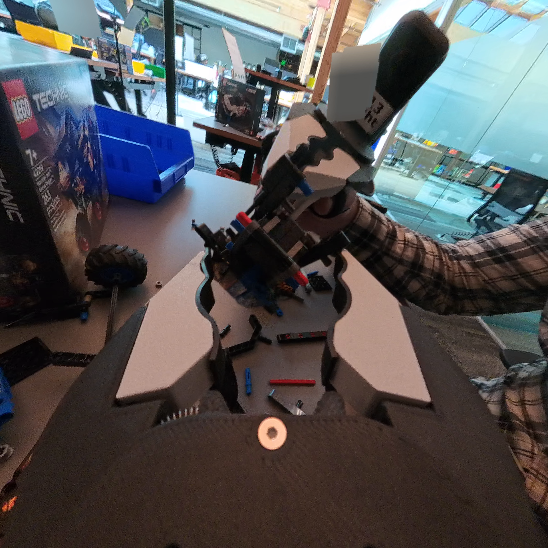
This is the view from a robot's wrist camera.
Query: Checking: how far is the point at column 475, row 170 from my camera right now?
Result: 352.9 centimetres
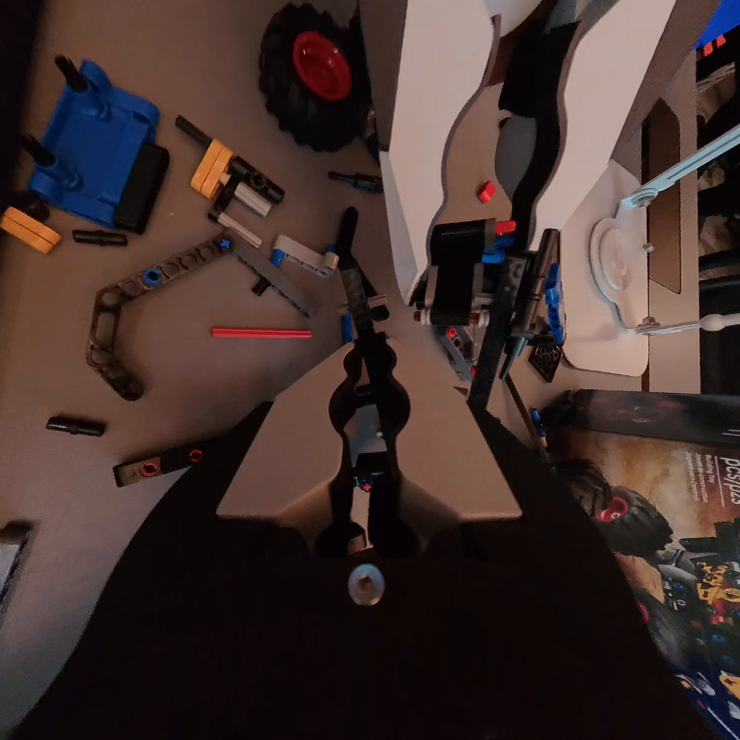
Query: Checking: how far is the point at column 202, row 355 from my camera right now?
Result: 14.2 centimetres
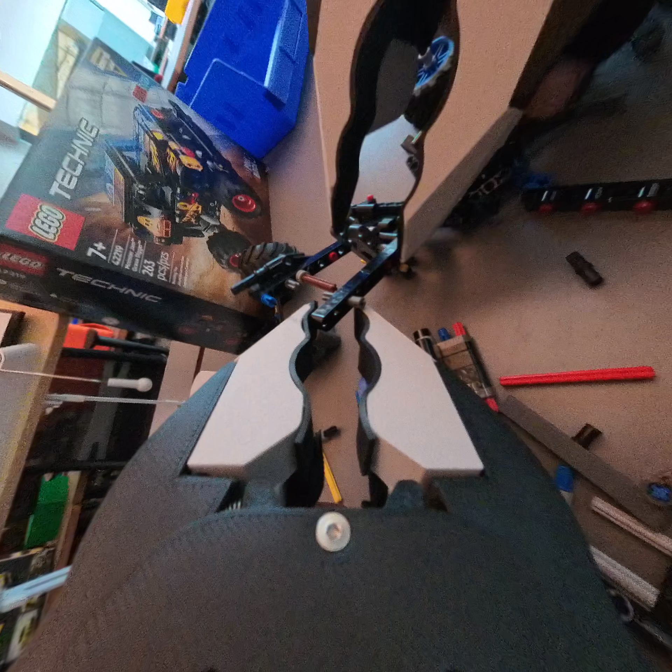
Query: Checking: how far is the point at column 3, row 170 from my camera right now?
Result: 472.0 centimetres
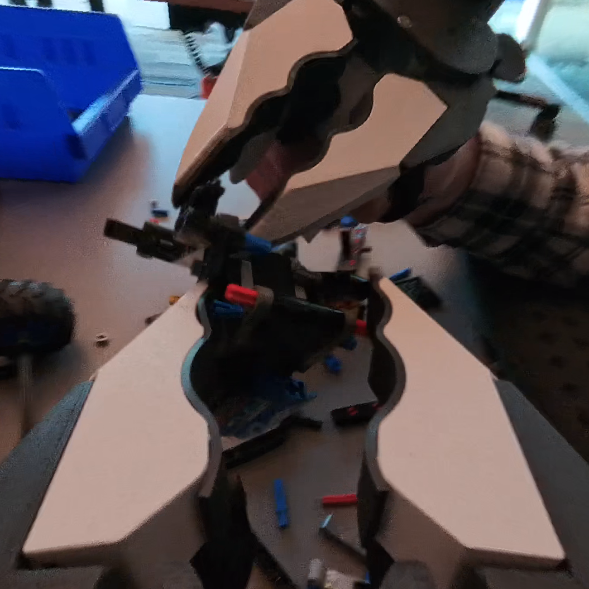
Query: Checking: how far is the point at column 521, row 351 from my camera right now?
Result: 28.6 centimetres
